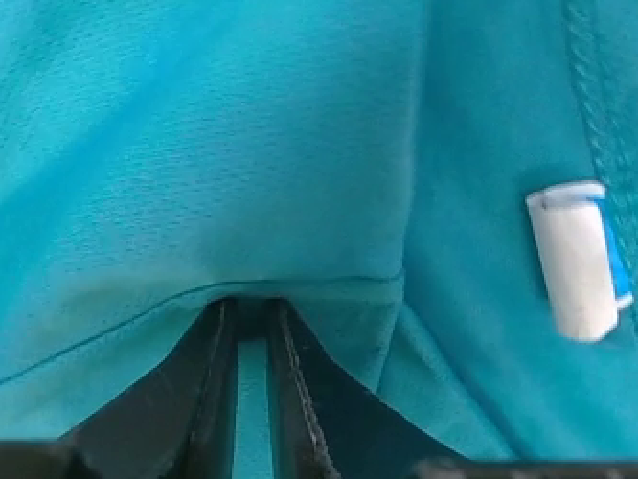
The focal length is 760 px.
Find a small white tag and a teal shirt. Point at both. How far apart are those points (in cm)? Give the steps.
Small white tag: at (579, 261), depth ~ 12.3 cm
Teal shirt: at (261, 27), depth ~ 11.6 cm
Gap in the image plane ~ 6.4 cm
Depth gap = 12.3 - 11.6 = 0.7 cm
Distance = sqrt(gap in the image plane**2 + depth gap**2) = sqrt(6.4**2 + 0.7**2) = 6.4 cm
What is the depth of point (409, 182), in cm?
12.4
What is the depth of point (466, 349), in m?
0.135
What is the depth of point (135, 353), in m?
0.139
